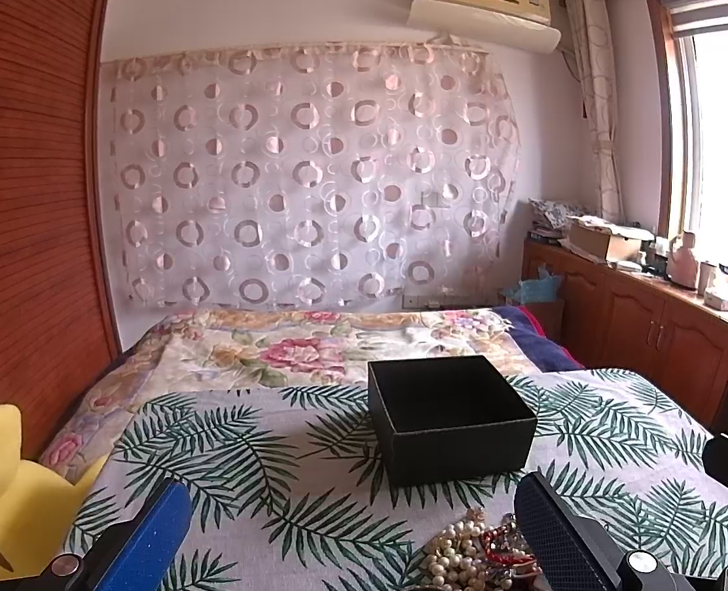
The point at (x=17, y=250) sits 0.68 m from the camera.
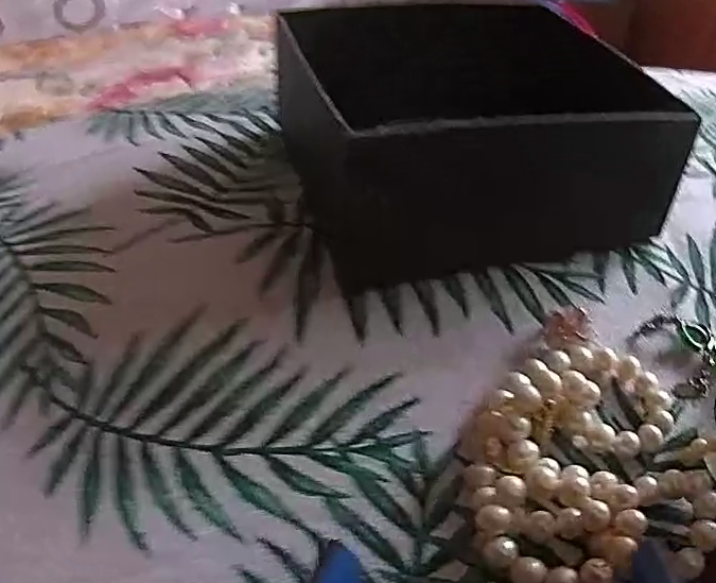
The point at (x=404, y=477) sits 0.16 m from the camera.
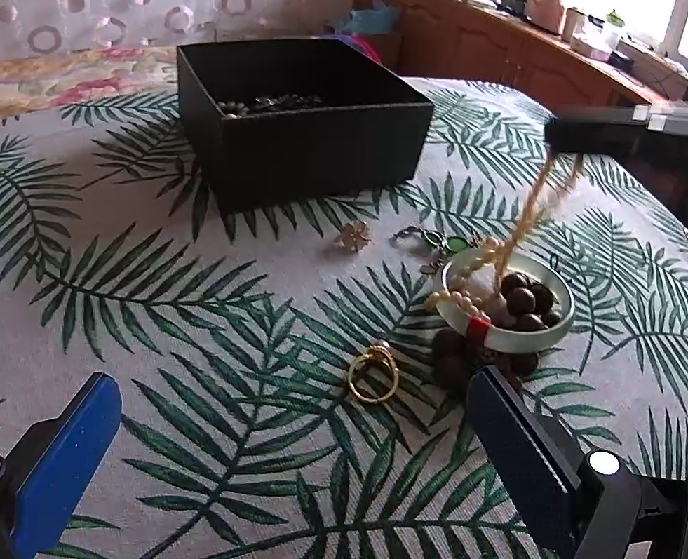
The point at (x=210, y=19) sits 1.70 m from the camera.
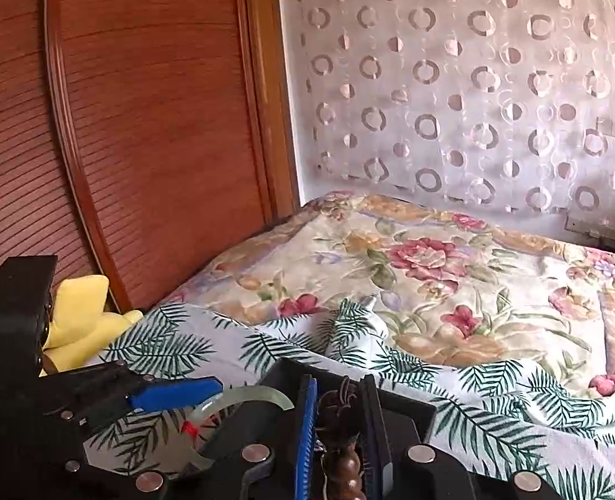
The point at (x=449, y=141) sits 1.73 m from the camera.
